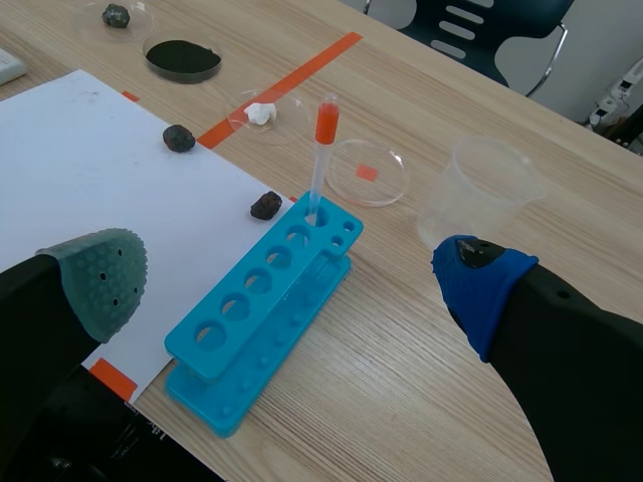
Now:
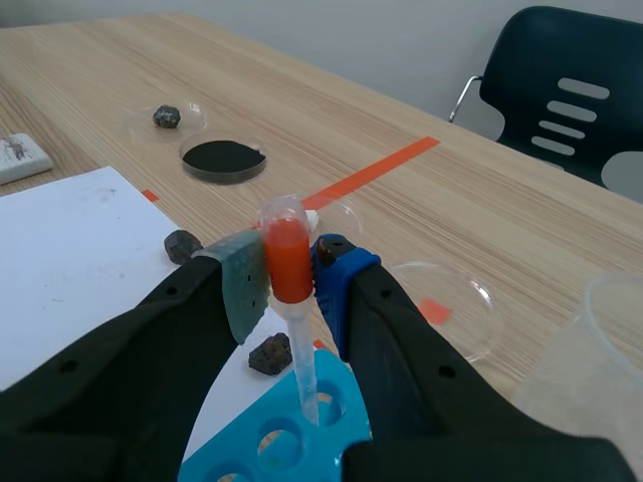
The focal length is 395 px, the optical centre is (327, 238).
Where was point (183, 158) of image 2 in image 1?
[146, 59]
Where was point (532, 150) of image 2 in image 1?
[439, 35]
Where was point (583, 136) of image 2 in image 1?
[482, 21]
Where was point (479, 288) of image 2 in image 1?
[395, 155]
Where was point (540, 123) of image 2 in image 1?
[446, 7]
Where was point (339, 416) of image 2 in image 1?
[326, 223]
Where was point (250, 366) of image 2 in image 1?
[252, 215]
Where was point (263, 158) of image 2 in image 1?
[218, 57]
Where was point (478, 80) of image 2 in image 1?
out of view
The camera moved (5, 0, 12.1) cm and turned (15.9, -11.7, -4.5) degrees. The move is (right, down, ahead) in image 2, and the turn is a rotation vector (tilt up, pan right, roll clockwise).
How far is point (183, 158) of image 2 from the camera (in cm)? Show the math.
In image 1: (146, 59)
Lens distortion: small
Corrected for the turn = (146, 59) rotated by (-15.9, 11.7, 4.5) degrees = (255, 178)
Disparity in x = 255 - 183 = 72 px
Pixels from centre = 255 - 327 = -72 px
Depth = (focal length · move right - pixels from centre · move ahead) / disparity = (395 · 5 - (-72) · 12.1) / 72 = (1975 - (-871.2)) / 72 = 2846.2 / 72 = 39.5 cm
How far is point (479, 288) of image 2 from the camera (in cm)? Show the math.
In image 1: (395, 155)
Lens distortion: small
Corrected for the turn = (395, 155) rotated by (-15.9, 11.7, 4.5) degrees = (483, 274)
Disparity in y = 274 - 288 = -14 px
Pixels from centre = 274 - 238 = 36 px
Depth = (focal length · move down - pixels from centre · move ahead) / disparity = (395 · 0 - 36 · 12.1) / (-14) = (0 - 435.6) / (-14) = -435.6 / (-14) = 31.1 cm
